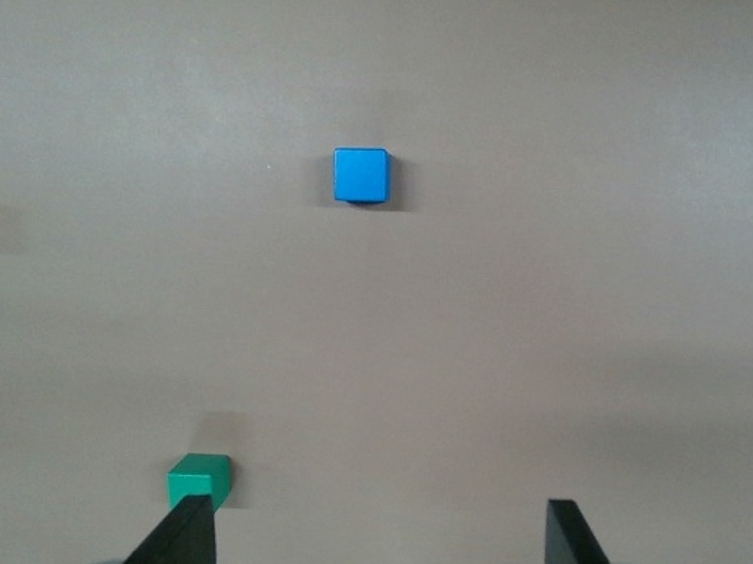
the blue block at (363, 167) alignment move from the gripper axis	Left by 1.7 inches; up by 5.8 inches.
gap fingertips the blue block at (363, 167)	16.5 inches.
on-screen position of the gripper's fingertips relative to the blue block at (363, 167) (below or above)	Below.
